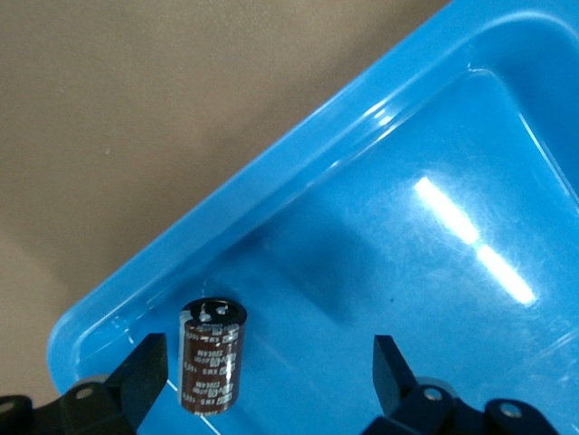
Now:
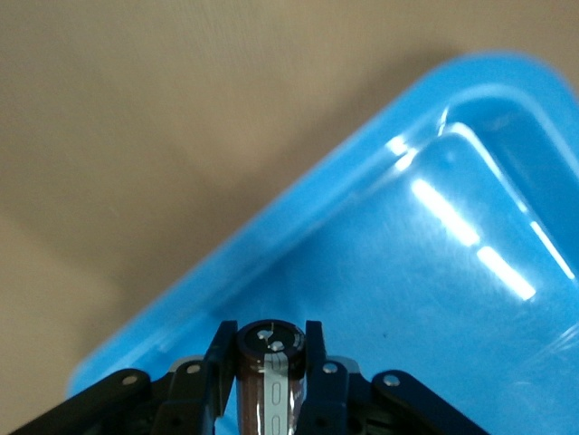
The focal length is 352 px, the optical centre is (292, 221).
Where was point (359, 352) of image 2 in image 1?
[361, 320]
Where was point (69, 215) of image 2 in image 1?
[54, 156]
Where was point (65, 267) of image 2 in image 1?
[48, 214]
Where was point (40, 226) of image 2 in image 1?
[22, 167]
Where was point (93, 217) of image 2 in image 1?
[80, 159]
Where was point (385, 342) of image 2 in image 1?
[390, 310]
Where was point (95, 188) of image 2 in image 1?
[83, 126]
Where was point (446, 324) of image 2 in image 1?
[457, 293]
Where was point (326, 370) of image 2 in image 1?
on the gripper
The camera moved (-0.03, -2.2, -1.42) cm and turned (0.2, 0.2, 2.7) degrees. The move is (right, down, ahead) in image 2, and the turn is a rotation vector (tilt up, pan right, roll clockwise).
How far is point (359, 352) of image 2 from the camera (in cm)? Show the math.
Match in image 1: (361, 320)
Lens distortion: small
With the camera's turn undone = (361, 320) rotated by (-0.2, -0.2, -2.7) degrees = (364, 318)
Disparity in y = 318 - 352 = -34 px
Pixels from centre = 318 - 221 = 97 px
Depth = (focal length · move down - pixels from centre · move ahead) / disparity = (352 · (-2.2) - 97 · (-1.42)) / (-34) = (-774.4 - (-137.74)) / (-34) = -636.66 / (-34) = 18.7 cm
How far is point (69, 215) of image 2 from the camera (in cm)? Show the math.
Match in image 1: (54, 156)
Lens distortion: small
With the camera's turn undone = (54, 156) rotated by (-0.2, -0.2, -2.7) degrees = (50, 168)
Disparity in y = 168 - 215 = -47 px
Pixels from centre = 168 - 221 = -53 px
Depth = (focal length · move down - pixels from centre · move ahead) / disparity = (352 · (-2.2) - (-53) · (-1.42)) / (-47) = (-774.4 - 75.26) / (-47) = -849.66 / (-47) = 18.1 cm
